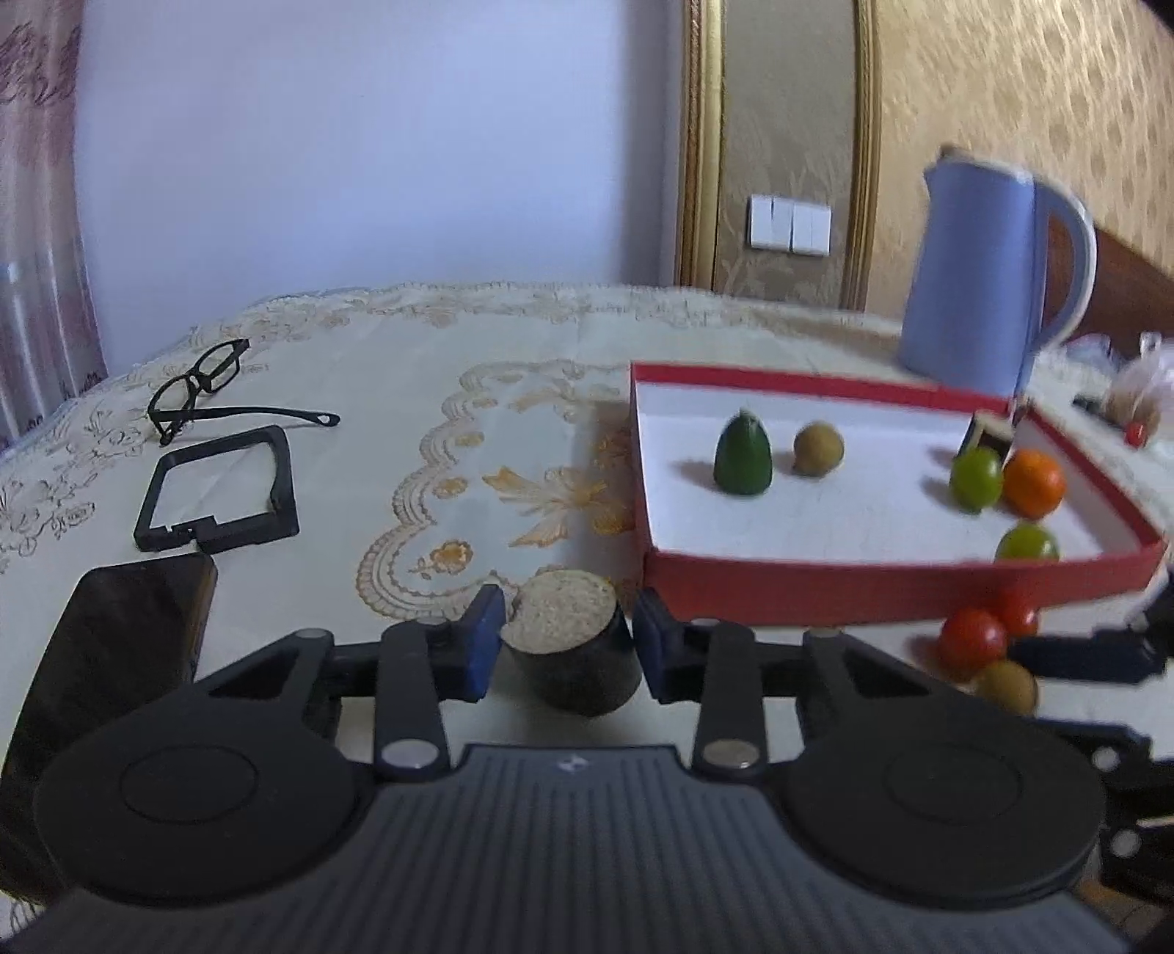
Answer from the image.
Q1. How far does the dark green fruit @ column 743, row 468 sit from the blue kettle @ column 976, row 329? In centimeters, please. Leave out the unit.
A1. 34.8

Q2. Longest visible extent of the dark green fruit @ column 743, row 468? In centimeters, please. Leave out the unit.
A2. 4.2

Q3. Which is at a greater distance from the camera, the dark green fruit @ column 743, row 468 or the blue kettle @ column 976, row 329?
A3. blue kettle

